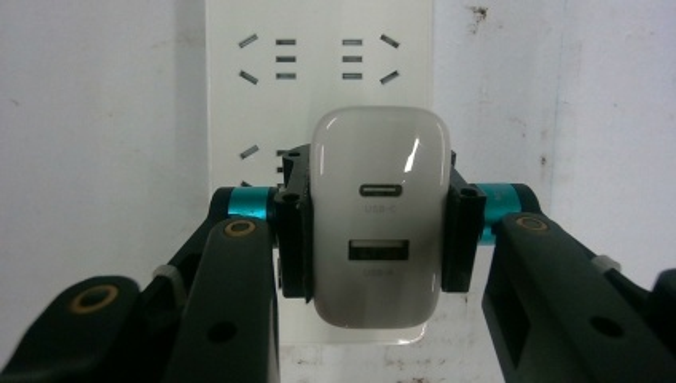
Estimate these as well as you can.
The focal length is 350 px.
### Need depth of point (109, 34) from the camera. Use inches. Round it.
Point (109, 34) is at a depth of 6 in.

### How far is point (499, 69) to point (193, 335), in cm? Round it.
Going straight from point (499, 69) to point (193, 335) covers 17 cm.

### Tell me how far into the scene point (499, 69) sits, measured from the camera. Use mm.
From the lens, point (499, 69) is about 162 mm away.

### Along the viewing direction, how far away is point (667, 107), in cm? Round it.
The camera is separated from point (667, 107) by 16 cm.

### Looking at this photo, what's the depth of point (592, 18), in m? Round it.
Point (592, 18) sits 0.16 m from the camera.

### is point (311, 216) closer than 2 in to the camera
no

